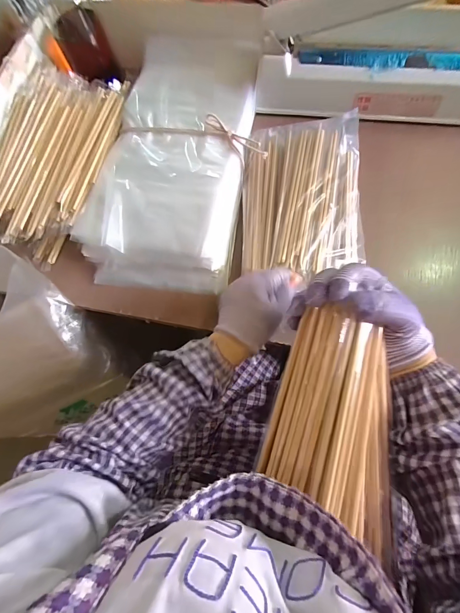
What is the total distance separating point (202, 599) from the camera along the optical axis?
155 millimetres

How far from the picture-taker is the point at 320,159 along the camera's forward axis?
0.460 m

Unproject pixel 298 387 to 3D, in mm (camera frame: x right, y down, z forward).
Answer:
(62, 72, 275)

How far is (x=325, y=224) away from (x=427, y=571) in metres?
0.368

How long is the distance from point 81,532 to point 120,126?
0.553m

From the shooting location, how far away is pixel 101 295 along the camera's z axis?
455 mm

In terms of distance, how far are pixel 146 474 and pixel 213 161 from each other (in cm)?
42.2

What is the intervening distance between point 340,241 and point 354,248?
0.024 m

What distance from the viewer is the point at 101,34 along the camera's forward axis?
1.832ft

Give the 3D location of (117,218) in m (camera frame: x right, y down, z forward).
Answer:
(-0.157, -0.123, 0.434)

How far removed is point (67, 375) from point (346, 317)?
41.7cm

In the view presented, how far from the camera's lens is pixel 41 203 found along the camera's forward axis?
0.459 m

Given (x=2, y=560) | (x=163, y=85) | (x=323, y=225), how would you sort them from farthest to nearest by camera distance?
(x=163, y=85)
(x=323, y=225)
(x=2, y=560)

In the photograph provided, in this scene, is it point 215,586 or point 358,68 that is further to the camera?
point 358,68

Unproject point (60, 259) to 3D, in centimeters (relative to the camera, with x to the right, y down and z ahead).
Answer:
(-26.4, -7.3, 48.0)

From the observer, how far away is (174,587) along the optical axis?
6.20 inches

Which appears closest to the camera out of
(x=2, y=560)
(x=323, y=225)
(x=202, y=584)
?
(x=202, y=584)

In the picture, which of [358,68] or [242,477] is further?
[358,68]

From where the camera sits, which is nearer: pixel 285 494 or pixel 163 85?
pixel 285 494

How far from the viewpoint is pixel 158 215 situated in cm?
44.4

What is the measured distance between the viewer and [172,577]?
0.530 feet

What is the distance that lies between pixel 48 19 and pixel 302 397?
2.371 feet

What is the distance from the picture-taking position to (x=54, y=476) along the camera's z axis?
249mm
